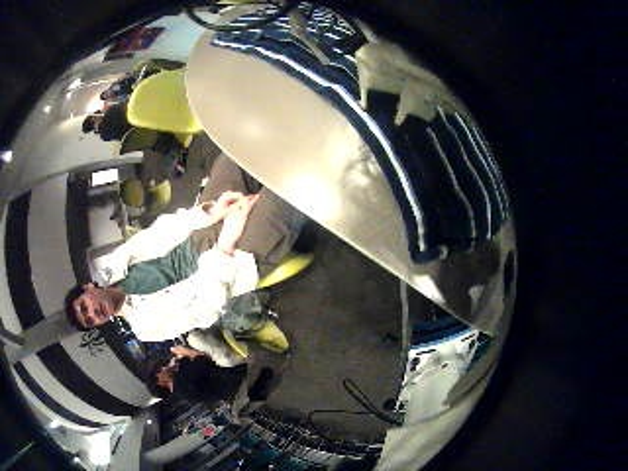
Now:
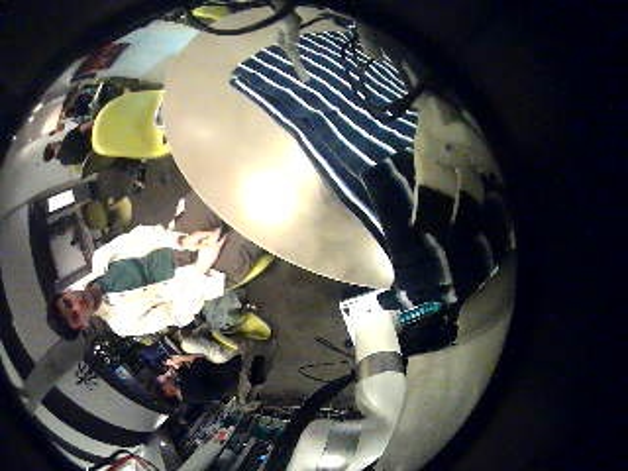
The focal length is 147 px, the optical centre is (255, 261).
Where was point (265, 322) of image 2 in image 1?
[284, 334]
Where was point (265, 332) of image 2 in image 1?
[282, 345]
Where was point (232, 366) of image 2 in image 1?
[235, 372]
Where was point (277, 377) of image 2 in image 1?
[281, 396]
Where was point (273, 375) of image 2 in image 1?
[277, 394]
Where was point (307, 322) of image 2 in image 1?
[331, 346]
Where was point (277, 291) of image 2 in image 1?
[306, 303]
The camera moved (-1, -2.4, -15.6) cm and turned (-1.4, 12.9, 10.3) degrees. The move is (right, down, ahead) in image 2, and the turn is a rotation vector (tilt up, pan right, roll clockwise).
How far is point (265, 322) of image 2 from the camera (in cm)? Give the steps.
In image 1: (284, 334)
Lens distortion: small
Corrected for the turn = (284, 334) rotated by (1.4, -12.9, -10.3) degrees = (262, 324)
Parallax in x = 262 − 265 = -3 px, too small to triangulate
Estimated depth ≈ 150.8 cm
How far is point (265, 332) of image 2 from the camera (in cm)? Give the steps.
In image 1: (282, 345)
Lens distortion: too large to triangulate
Estimated depth ≈ 150.0 cm
